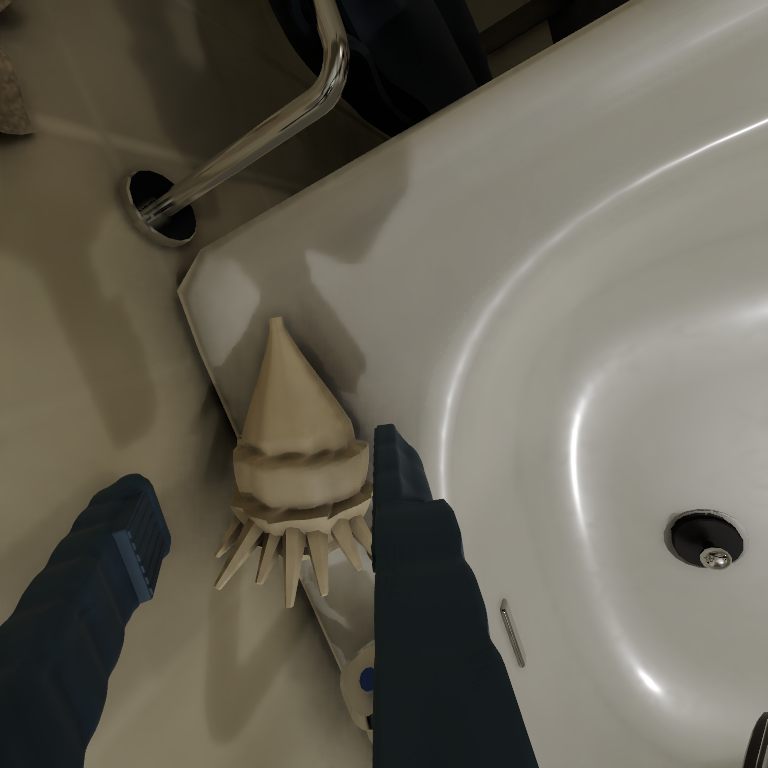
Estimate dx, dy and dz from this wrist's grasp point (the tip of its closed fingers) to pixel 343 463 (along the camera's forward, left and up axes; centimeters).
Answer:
(1.4, 1.8, -0.4)

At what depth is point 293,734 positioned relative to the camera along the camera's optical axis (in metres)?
0.27

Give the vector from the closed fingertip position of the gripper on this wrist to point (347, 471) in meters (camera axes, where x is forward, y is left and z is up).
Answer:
(0.015, 0.017, -0.009)

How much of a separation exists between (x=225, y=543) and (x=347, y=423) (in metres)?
0.10

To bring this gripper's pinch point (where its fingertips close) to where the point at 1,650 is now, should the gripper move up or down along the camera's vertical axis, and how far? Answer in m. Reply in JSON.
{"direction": "down", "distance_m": 0.024}

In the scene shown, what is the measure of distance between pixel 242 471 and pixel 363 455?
6.5 centimetres

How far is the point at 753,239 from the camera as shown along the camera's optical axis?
0.772ft

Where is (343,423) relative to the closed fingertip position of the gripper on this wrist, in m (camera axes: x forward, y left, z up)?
(0.030, 0.020, 0.015)

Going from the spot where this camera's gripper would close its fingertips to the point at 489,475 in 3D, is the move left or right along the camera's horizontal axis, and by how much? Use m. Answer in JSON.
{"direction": "right", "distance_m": 0.081}

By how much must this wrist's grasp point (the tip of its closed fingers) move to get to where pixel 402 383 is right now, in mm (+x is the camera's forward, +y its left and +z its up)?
(37, -13, 37)

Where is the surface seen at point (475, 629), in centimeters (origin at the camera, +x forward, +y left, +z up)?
(7.2, -1.7, -4.5)

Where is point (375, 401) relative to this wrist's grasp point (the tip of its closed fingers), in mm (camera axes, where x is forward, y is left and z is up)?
(46, 3, 26)

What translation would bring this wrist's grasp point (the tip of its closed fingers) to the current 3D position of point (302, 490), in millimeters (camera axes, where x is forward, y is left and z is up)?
(7, 38, -16)

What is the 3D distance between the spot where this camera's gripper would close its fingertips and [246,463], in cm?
7.1

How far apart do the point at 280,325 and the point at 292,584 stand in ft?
0.43

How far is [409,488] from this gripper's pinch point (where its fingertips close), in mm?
57

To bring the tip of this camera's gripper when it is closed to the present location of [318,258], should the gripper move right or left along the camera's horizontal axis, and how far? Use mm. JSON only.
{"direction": "left", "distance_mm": 34}

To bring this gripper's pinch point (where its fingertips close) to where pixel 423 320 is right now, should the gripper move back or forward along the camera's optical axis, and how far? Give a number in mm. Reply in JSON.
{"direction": "forward", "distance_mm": 21}

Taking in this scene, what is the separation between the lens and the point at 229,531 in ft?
0.73

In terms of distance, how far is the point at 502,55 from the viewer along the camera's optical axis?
0.85 meters
